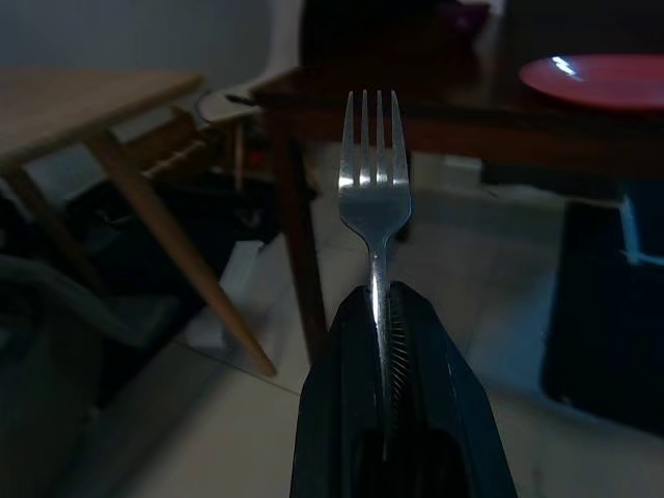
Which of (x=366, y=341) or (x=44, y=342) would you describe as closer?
(x=366, y=341)

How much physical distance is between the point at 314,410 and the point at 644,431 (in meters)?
1.038

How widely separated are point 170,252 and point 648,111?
2.386 ft

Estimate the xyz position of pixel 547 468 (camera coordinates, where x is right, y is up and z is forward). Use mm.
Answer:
(406, -426, 791)

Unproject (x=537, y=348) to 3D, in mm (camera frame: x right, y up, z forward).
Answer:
(490, -250, 1000)

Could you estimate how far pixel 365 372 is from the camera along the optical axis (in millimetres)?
72

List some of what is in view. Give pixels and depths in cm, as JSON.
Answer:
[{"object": "silver fork", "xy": [374, 198], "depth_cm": 12.2}]

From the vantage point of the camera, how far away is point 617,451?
0.805 m

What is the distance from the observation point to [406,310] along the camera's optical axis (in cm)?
8.5

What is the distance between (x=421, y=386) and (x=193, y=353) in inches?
45.44

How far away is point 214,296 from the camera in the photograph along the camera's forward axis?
848 mm

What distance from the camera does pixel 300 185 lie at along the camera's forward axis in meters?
0.713

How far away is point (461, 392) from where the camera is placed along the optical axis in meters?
0.071

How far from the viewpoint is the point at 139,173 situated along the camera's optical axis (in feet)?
2.272

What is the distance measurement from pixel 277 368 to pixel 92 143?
665mm

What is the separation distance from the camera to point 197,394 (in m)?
1.011

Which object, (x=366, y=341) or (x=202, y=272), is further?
(x=202, y=272)

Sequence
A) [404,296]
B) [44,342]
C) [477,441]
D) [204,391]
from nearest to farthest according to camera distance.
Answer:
[477,441]
[404,296]
[44,342]
[204,391]
